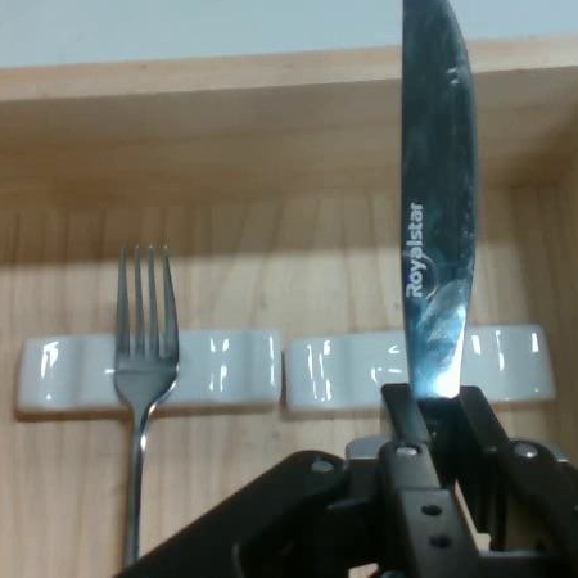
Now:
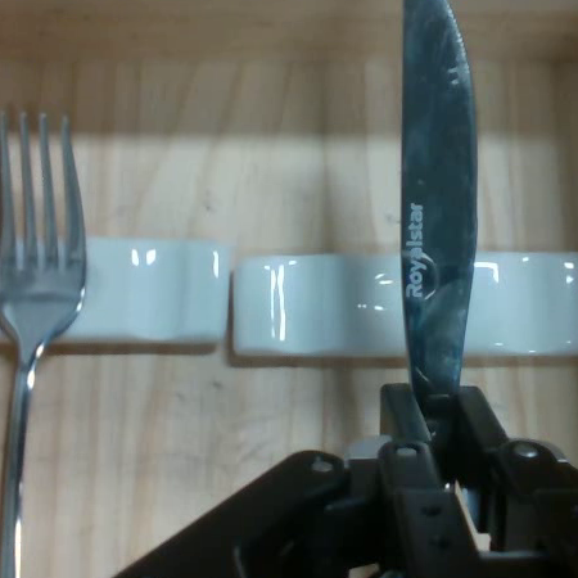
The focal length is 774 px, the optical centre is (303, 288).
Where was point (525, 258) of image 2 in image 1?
[499, 331]
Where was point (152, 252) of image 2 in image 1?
[225, 339]
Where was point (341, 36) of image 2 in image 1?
[353, 179]
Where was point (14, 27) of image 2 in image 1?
[124, 187]
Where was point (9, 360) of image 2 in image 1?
[124, 423]
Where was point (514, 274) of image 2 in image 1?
[491, 343]
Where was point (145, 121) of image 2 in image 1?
[215, 246]
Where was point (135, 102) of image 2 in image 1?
[207, 233]
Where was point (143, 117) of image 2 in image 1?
[213, 243]
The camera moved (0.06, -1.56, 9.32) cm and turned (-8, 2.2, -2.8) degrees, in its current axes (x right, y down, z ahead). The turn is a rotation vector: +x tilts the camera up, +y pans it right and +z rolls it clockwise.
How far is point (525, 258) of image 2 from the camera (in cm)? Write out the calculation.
Match in image 1: (499, 331)
Lens distortion: small
Without the rotation = (499, 331) rotated by (8, -2.2, 2.8) degrees = (468, 232)
Parallax in x = 468 − 525 = -57 px
Pixels from centre = 468 − 303 = 165 px
Depth = (focal length × move right − pixels from centre × move ahead) ÷ parallax = (774 × 0.06 − 165 × 9.32) ÷ (-57) = (46.44 − 1537.8) ÷ (-57) = -1491.36 ÷ (-57) = 26.2 cm
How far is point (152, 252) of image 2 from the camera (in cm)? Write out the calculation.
Match in image 1: (225, 339)
Lens distortion: small
Without the rotation = (225, 339) rotated by (8, -2.2, 2.8) degrees = (195, 226)
Parallax in x = 195 − 152 = 43 px
Pixels from centre = 195 − 303 = -108 px
Depth = (focal length × move right − pixels from centre × move ahead) ÷ parallax = (774 × 0.06 − (-108) × 9.32) ÷ 43 = (46.44 − (-1006.56)) ÷ 43 = 1053 ÷ 43 = 24.5 cm
